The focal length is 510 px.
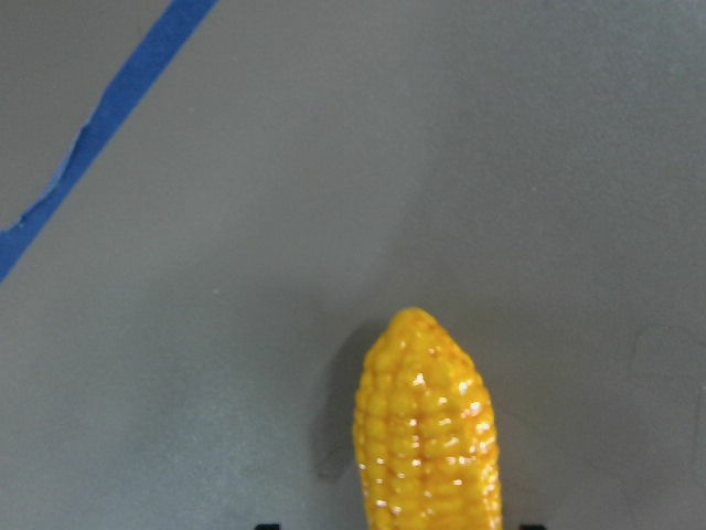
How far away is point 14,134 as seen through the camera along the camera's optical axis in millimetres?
154

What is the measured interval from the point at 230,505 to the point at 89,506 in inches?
2.01

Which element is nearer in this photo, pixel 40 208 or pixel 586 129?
pixel 586 129

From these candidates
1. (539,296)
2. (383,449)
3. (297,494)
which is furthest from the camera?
(297,494)

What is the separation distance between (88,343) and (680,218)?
0.587ft

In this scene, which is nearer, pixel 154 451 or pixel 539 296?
pixel 539 296

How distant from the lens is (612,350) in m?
0.144

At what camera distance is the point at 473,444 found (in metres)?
0.118

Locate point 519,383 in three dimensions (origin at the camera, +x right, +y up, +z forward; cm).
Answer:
(4.8, -3.5, 14.9)

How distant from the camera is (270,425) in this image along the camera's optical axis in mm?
161

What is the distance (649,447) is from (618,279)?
0.051m

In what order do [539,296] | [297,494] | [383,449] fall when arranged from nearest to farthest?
[383,449] → [539,296] → [297,494]

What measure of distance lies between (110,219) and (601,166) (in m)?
0.142

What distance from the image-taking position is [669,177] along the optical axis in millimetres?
134

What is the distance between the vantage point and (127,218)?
15.5 cm

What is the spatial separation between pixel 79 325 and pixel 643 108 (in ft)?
0.580

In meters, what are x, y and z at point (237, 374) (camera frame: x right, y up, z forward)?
(-0.036, -0.035, 0.160)

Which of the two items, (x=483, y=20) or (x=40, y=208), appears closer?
(x=483, y=20)

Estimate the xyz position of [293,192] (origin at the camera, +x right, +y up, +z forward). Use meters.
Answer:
(-0.017, 0.020, 0.147)

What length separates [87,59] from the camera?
14.7 centimetres

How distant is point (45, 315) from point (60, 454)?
49 millimetres

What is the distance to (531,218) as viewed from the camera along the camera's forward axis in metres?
0.140

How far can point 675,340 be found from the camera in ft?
0.463
